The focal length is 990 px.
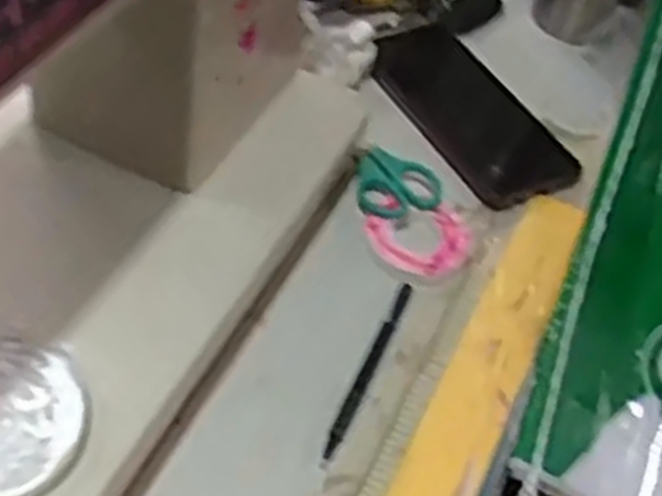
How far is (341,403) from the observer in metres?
0.52

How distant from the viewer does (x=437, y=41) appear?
756 millimetres

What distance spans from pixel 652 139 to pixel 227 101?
0.32 metres

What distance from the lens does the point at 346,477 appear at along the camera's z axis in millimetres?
501

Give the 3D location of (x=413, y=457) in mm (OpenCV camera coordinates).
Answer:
(41, 106, 514)

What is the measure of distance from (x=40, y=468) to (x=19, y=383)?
44 millimetres

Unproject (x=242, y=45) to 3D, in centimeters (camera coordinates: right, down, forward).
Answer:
(-4.5, -10.4, 50.2)

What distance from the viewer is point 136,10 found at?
1.459 ft

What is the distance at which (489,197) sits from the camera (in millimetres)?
649

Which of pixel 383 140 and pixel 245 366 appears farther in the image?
pixel 383 140

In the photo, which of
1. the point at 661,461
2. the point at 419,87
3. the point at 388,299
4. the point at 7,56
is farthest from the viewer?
the point at 419,87

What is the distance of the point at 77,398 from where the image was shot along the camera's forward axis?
0.43 m

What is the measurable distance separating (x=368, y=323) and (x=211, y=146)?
0.433 ft

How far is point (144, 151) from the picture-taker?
20.29 inches

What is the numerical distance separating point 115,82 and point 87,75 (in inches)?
0.62

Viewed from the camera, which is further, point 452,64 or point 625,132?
point 452,64

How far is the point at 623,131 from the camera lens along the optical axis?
23.79 inches

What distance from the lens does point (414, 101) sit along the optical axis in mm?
838

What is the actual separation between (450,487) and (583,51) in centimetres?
38.6

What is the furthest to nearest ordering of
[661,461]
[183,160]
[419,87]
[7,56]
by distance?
1. [419,87]
2. [661,461]
3. [183,160]
4. [7,56]

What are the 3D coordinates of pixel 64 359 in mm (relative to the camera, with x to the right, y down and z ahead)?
(-123, 51, 448)

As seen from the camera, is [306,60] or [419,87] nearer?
[306,60]

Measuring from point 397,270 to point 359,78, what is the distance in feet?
0.51
